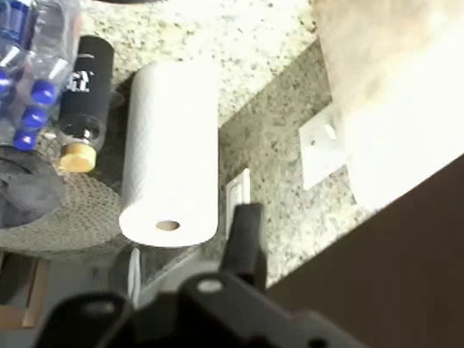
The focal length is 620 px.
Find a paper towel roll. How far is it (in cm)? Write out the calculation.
Pixel: (171, 142)
Edge pixels: (168, 62), (168, 246)
Apparent size = 246 − 62 = 184 px
Physical size ≈ 32.2 cm
Depth = focal length × physical size ÷ apparent size = 620 × 32.2 ÷ 184 = 108.5 cm
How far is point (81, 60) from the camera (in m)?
0.991
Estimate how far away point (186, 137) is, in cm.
104.2
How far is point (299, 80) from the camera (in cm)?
108.5
